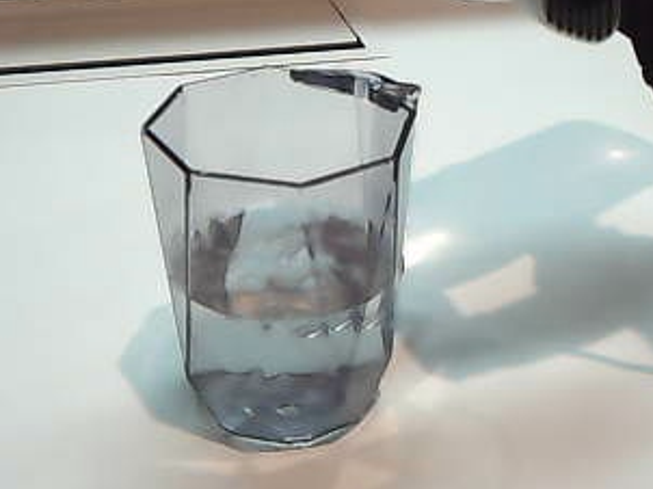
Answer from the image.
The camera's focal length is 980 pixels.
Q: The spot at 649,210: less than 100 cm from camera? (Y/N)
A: Y
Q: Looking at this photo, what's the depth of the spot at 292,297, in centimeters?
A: 29.2 cm
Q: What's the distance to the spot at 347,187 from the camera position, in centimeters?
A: 27.1 cm
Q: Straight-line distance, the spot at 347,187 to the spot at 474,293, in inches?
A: 5.7 in
